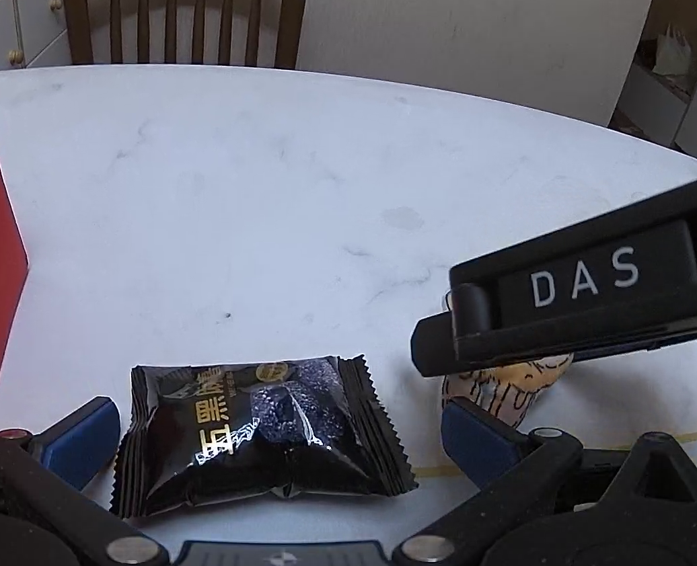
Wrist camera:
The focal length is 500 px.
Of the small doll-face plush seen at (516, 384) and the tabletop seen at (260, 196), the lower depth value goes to the small doll-face plush.
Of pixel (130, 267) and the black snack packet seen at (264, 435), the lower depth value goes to the black snack packet seen at (264, 435).
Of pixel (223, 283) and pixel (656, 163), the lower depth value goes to pixel (223, 283).
